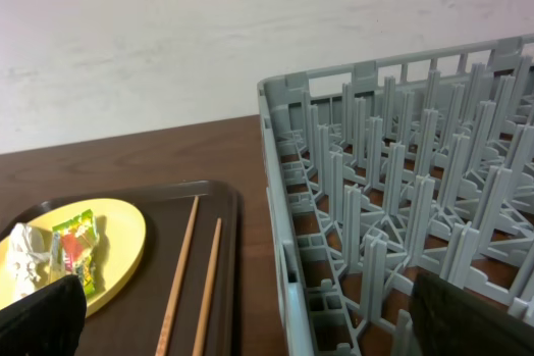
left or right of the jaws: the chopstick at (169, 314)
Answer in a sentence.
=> I'd say left.
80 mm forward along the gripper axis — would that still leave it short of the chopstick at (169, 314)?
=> yep
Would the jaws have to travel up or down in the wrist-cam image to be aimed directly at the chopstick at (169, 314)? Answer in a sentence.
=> Head down to aim at the chopstick at (169, 314).
